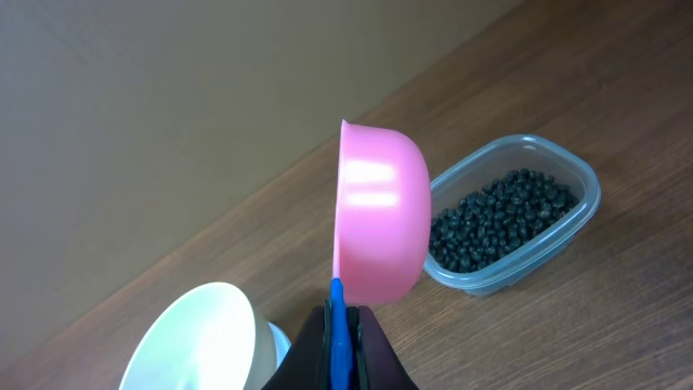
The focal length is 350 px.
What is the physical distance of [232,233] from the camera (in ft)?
1.952

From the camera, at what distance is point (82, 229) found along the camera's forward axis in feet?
1.849

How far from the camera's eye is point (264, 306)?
0.464 metres

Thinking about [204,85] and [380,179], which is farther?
[204,85]

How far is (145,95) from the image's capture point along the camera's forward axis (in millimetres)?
482

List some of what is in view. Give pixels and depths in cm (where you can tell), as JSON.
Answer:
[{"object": "clear tub", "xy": [579, 179]}, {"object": "pink scoop", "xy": [379, 211], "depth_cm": 9.7}, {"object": "bowl", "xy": [206, 336], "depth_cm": 39.8}]

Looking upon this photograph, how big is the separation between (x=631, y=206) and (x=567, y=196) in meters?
0.073

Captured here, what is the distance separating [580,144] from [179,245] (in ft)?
2.106

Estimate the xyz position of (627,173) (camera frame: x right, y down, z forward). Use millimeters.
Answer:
(282, -20, 344)

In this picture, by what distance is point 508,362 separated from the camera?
296 millimetres

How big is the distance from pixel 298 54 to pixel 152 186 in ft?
1.028

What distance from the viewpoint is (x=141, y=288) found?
0.623 m

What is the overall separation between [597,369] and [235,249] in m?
0.475

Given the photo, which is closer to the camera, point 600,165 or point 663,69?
point 600,165

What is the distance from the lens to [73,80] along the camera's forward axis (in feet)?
1.454

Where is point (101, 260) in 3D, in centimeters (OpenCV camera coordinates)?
(-42.2, 11.6, 60.9)

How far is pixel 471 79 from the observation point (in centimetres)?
54.6

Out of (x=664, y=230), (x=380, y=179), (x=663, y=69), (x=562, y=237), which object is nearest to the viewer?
(x=380, y=179)
